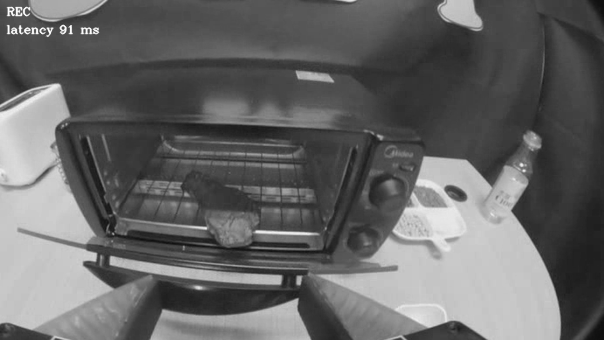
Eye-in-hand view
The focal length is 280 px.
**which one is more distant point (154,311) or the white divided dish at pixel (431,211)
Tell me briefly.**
The white divided dish at pixel (431,211) is the more distant one.

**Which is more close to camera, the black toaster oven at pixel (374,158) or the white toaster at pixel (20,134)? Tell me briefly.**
That's the black toaster oven.

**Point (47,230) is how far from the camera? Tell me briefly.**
It's roughly 27.4 centimetres from the lens.

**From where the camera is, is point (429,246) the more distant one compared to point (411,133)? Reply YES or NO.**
YES

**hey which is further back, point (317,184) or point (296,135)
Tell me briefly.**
It's point (317,184).

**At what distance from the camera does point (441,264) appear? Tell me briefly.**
The camera is 35.3 centimetres from point (441,264).

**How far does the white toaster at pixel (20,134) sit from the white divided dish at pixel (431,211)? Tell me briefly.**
The distance is about 71.2 centimetres.

